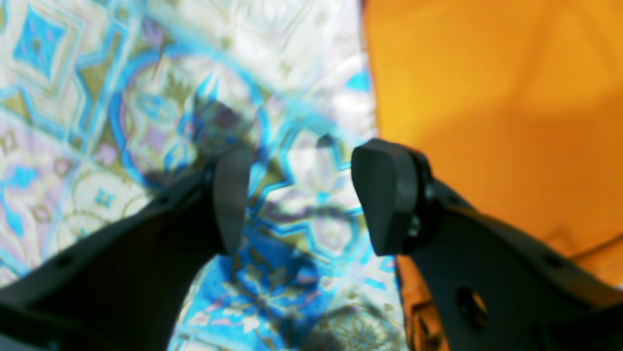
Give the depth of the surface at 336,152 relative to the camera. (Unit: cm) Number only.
16.5
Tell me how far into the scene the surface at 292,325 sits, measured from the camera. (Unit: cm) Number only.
20.5
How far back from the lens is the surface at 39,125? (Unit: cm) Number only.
14.6
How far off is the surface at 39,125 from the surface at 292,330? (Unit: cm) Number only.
21.1
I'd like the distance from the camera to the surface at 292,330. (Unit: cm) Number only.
20.7
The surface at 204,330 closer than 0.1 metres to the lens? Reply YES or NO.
NO.
